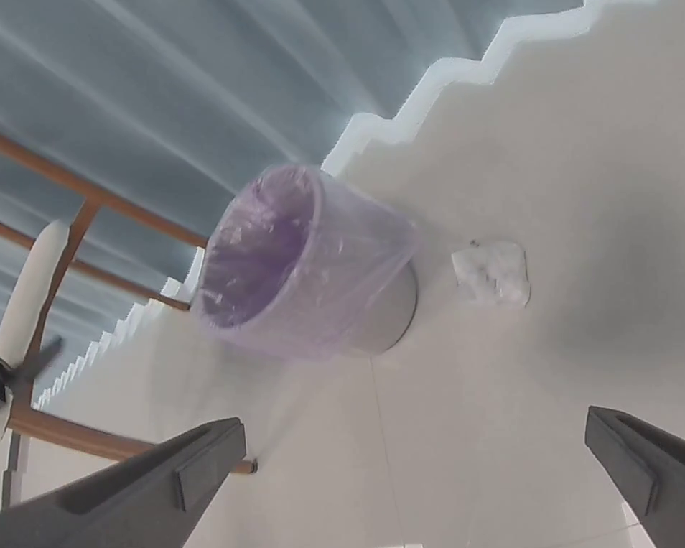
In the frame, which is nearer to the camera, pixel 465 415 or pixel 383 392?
pixel 465 415

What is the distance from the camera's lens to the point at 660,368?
29.8 centimetres

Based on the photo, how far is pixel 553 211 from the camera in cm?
44.7

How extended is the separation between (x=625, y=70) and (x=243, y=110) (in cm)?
69.6

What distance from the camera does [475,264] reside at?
42.3 cm

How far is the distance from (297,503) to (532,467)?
1.247 ft

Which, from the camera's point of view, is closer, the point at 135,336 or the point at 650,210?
the point at 650,210

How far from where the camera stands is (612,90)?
43.6cm

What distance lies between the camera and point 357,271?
1.281ft

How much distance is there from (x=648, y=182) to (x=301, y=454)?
65.9 centimetres

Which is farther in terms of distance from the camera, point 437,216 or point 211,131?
point 211,131

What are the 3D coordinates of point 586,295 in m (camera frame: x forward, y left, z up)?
(0.382, -0.287, -0.030)

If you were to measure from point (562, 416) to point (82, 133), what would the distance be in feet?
3.288

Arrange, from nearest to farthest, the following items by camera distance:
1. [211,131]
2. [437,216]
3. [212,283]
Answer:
[212,283], [437,216], [211,131]

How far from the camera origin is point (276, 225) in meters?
0.515

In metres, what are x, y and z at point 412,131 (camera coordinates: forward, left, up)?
(0.716, -0.137, 0.291)

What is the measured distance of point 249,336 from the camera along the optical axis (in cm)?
38.5

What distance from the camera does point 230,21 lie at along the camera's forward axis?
589mm

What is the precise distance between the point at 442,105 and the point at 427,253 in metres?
0.332

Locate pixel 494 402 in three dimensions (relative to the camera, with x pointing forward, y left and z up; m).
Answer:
(0.416, -0.178, -0.159)

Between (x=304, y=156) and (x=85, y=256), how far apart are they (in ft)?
2.125

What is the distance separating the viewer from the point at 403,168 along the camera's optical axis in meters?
0.689

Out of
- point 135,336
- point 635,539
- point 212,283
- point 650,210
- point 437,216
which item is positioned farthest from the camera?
point 135,336
